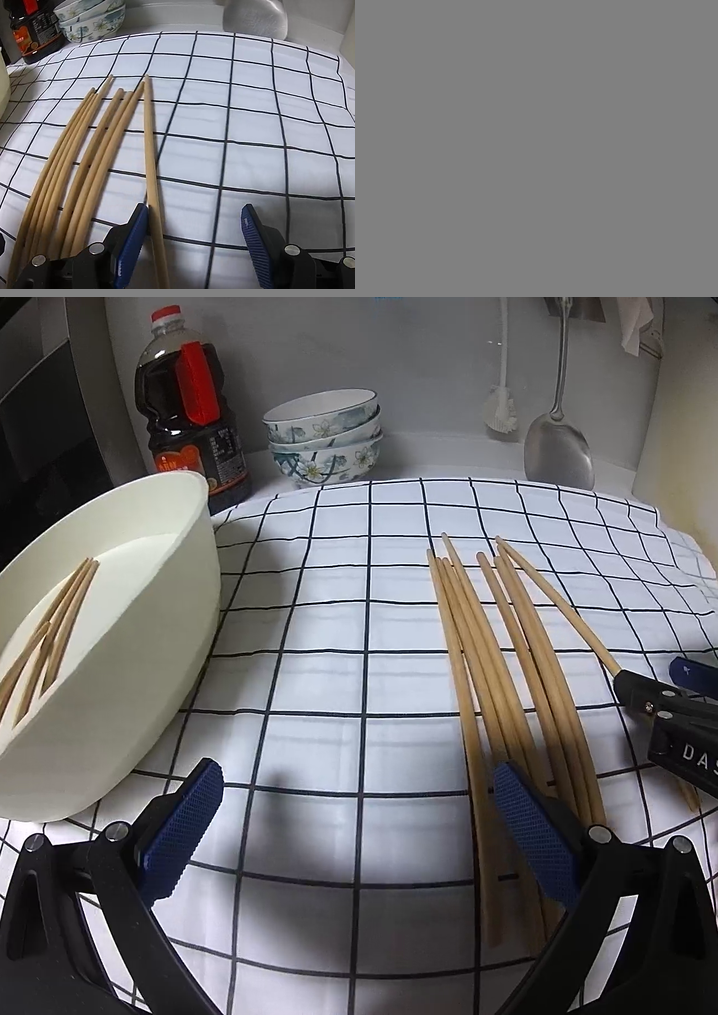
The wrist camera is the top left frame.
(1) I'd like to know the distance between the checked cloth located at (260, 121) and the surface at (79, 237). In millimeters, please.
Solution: 165 mm.
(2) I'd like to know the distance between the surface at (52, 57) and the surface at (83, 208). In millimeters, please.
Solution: 282 mm.
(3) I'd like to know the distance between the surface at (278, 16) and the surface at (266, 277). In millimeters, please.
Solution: 298 mm.
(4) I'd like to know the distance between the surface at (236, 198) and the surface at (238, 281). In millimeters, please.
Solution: 53 mm.
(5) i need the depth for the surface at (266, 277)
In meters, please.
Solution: 0.062 m.
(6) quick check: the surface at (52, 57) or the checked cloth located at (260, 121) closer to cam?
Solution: The checked cloth located at (260, 121).
